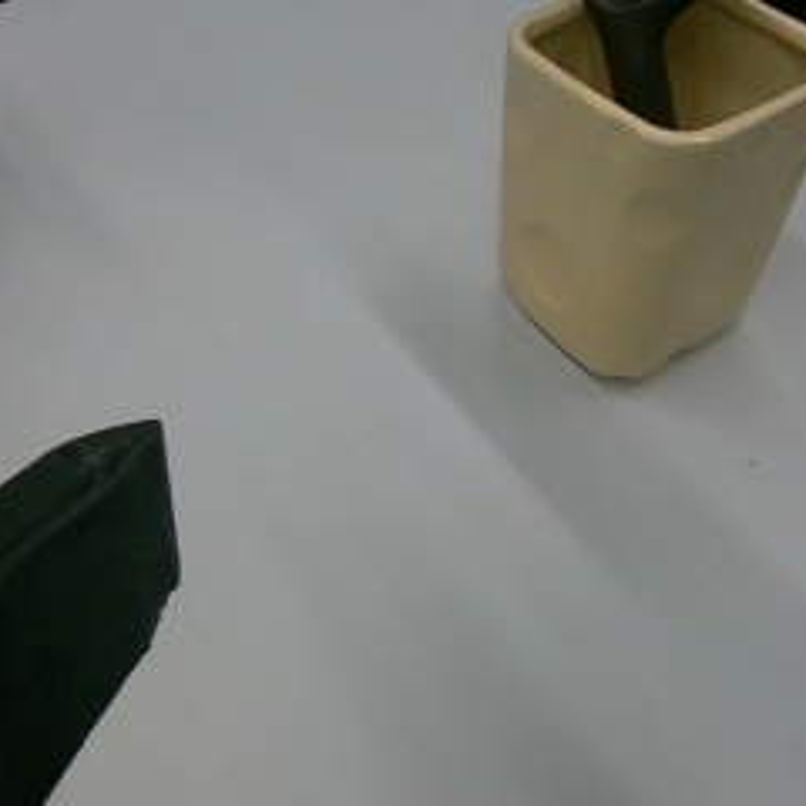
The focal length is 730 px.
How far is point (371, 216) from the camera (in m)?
0.337
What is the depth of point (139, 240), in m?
0.329
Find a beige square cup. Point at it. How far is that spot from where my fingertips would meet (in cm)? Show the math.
Where the fingertips would meet: pixel (523, 444), depth ≈ 11.2 cm
Beige square cup: pixel (646, 206), depth ≈ 20.6 cm
Forward = object depth − fingertip depth = 20.6 − 11.2 = 9.4 cm
Right of the fingertips ≈ 4.2 cm
Down from the fingertips ≈ -6.2 cm
Straight-line distance = √(forward² + right² + down²) = √(9.4² + 4.2² + (-6.2)²) = 12.0 cm
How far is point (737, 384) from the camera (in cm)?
27.8
